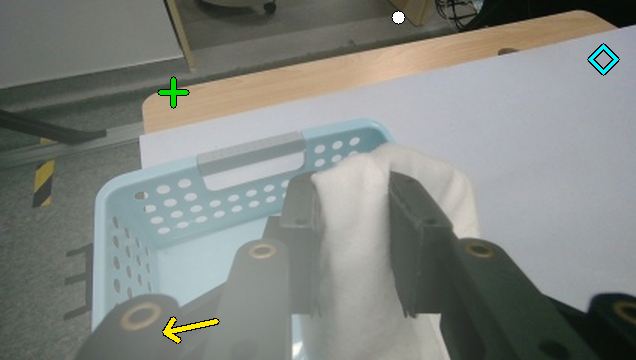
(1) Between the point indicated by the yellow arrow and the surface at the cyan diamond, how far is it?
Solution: 65.0 cm
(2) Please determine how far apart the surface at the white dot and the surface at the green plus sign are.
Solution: 160.1 cm
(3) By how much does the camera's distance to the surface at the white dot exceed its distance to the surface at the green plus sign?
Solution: 128.0 cm
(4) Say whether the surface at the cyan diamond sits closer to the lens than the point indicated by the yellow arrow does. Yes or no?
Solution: No
